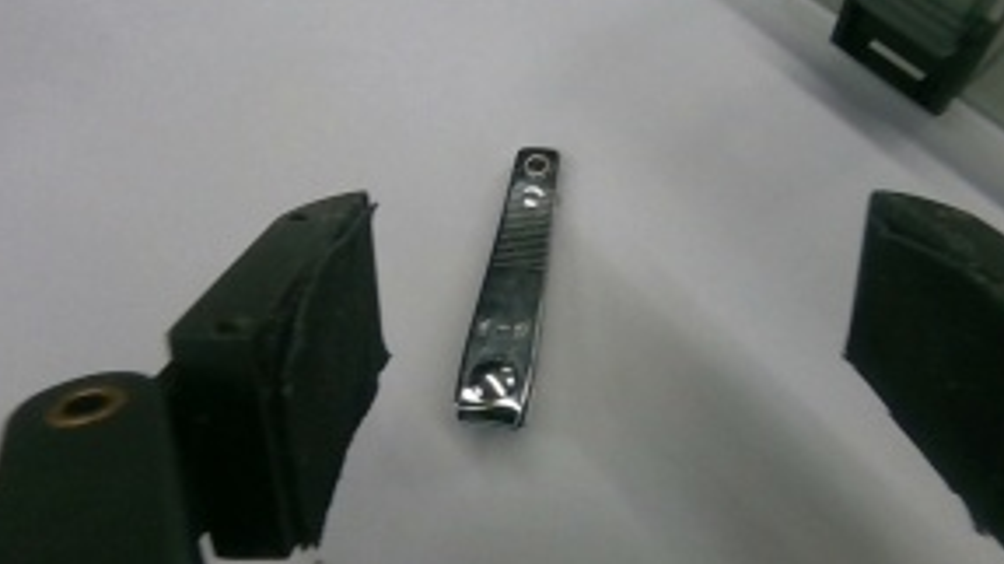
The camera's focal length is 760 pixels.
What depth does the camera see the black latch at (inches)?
5.4 inches
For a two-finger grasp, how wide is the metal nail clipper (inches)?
0.5 inches
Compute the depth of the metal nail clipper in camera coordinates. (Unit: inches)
5.5 inches
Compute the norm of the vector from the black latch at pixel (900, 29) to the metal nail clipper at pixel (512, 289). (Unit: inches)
3.3 inches
